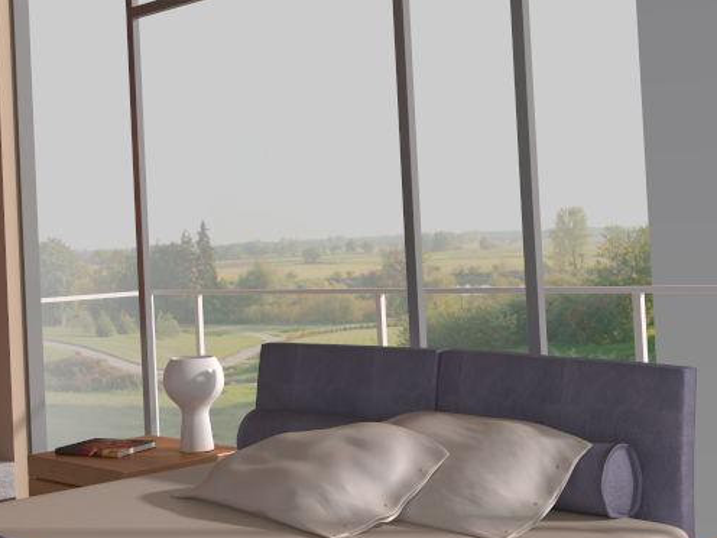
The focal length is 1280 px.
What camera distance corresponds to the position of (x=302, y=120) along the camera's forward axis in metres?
23.5

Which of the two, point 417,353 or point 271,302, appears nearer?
point 417,353

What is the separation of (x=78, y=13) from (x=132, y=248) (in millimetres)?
4403

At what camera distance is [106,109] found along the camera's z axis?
23.1 meters

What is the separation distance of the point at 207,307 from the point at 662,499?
20295mm

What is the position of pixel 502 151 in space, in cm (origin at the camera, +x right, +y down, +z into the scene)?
(265, -218, 2382)

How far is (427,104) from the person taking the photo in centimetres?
2366

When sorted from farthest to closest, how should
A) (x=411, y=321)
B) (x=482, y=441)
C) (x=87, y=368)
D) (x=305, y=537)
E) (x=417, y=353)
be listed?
1. (x=87, y=368)
2. (x=411, y=321)
3. (x=417, y=353)
4. (x=482, y=441)
5. (x=305, y=537)

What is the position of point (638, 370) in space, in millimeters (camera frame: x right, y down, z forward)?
(739, 268, 3463)

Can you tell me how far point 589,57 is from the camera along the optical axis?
23.9m

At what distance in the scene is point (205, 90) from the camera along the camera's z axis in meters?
23.3

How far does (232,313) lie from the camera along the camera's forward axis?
921 inches

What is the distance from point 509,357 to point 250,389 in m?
19.9

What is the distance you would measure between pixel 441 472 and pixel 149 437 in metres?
1.97

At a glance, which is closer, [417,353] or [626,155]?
[417,353]

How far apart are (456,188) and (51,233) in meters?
7.46

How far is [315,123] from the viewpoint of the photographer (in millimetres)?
23476

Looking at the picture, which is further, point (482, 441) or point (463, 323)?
point (463, 323)

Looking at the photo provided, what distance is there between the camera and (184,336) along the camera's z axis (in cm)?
2331

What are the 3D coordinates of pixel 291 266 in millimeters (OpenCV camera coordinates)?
(-1235, -44, 23484)

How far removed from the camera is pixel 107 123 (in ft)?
75.9

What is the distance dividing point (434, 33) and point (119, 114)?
6.00 m

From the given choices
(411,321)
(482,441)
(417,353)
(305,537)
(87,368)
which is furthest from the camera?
(87,368)
